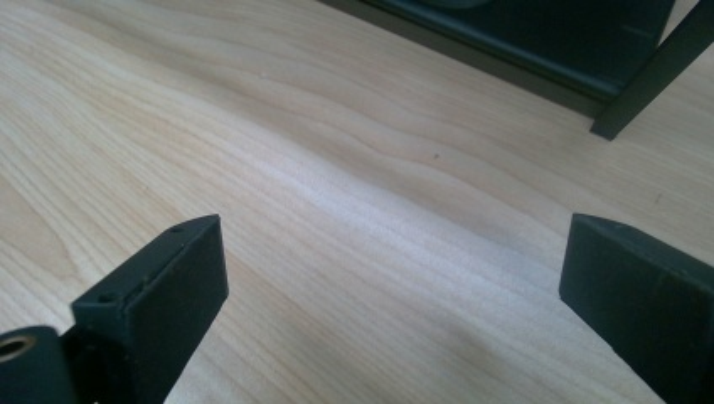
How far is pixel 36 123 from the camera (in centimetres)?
21.1

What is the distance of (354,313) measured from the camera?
0.508 feet

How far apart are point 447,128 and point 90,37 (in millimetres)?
245

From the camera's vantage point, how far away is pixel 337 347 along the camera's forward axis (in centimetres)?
14.9

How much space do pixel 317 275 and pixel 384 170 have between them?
6.5cm

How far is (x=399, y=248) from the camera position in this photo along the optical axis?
0.556 ft

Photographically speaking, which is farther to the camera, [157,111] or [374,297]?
[157,111]

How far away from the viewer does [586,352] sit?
0.149m

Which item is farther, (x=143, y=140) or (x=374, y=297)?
(x=143, y=140)

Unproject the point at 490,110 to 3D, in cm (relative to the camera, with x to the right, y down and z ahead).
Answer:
(7.8, -5.4, 21.3)

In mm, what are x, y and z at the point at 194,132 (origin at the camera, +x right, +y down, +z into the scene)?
(-90, -39, 203)

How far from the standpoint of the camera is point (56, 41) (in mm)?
245

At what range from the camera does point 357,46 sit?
0.241 meters

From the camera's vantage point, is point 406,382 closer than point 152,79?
Yes

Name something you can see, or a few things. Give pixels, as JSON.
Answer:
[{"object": "leg", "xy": [640, 76]}]

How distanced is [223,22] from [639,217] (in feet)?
0.903

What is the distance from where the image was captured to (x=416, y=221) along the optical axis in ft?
0.579
